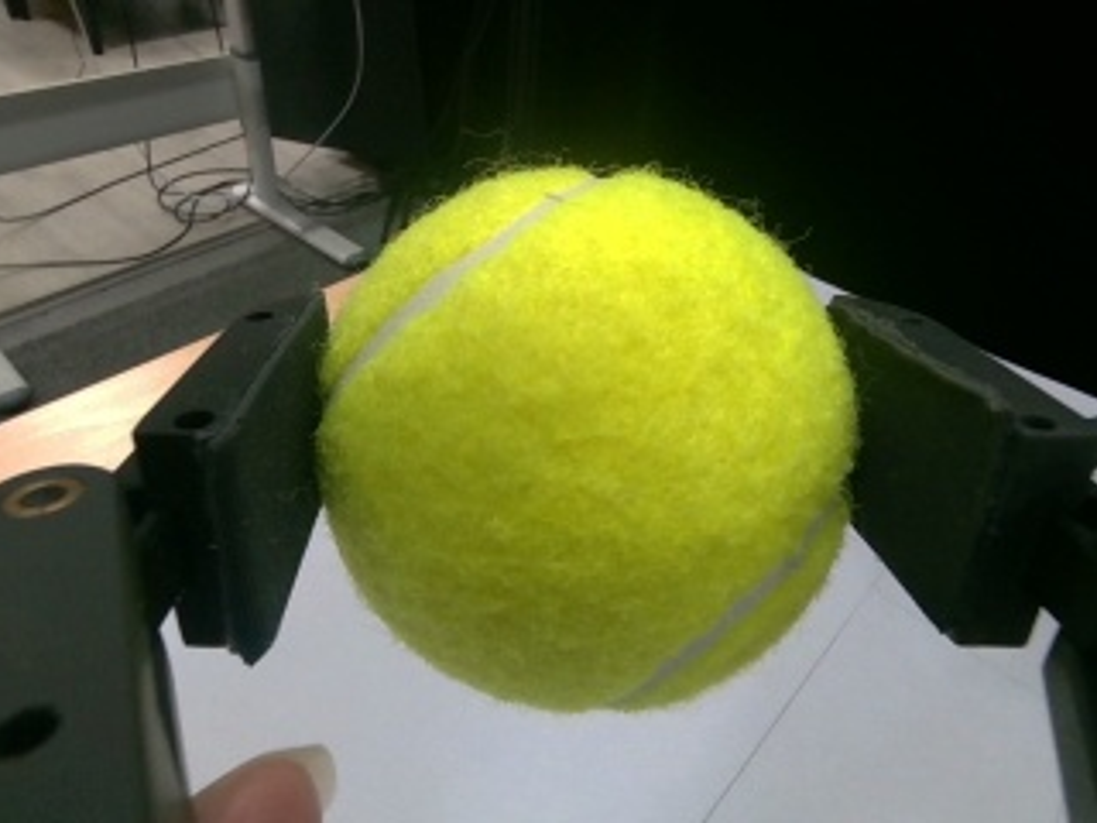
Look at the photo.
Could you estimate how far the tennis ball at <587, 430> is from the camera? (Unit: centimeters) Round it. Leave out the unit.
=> 8
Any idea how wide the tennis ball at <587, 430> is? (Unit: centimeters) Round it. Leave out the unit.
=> 7
